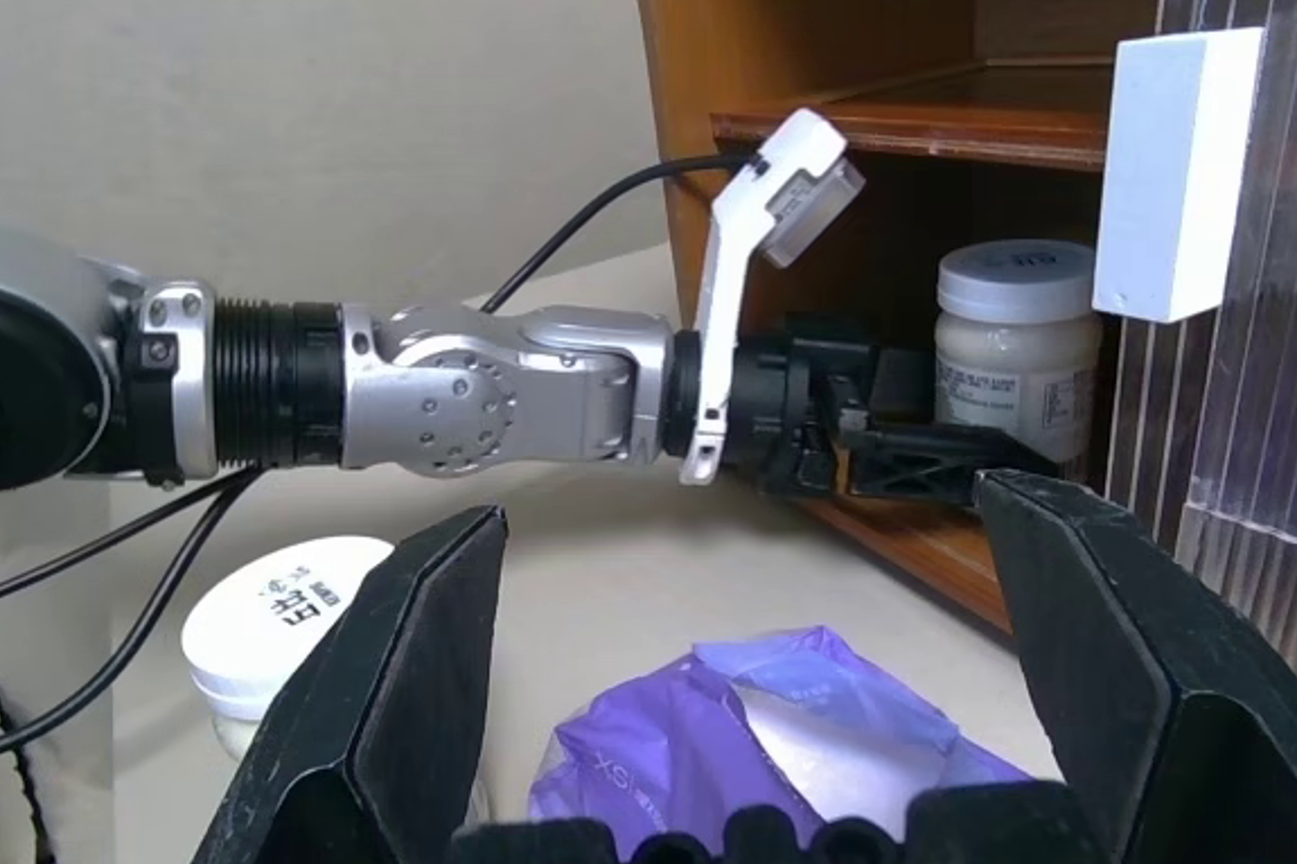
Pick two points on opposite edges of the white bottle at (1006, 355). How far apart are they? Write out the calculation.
Physical size ≈ 4.7 cm
Opposite edges: (938, 352), (1095, 359)
Apparent size = √((1095 − 938)² + (359 − 352)²) = 157 px
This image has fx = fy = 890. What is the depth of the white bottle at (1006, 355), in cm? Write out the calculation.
Distance from the camera = focal length × physical size / apparent size = 890 × 4.7 / 157 = 26.6 cm
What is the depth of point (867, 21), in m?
0.36
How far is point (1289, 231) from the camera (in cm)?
17.5
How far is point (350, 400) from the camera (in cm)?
26.1
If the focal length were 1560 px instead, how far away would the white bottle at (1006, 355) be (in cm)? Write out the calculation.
Distance from the camera = focal length × physical size / apparent size = 1560 × 4.7 / 157 = 46.7 cm
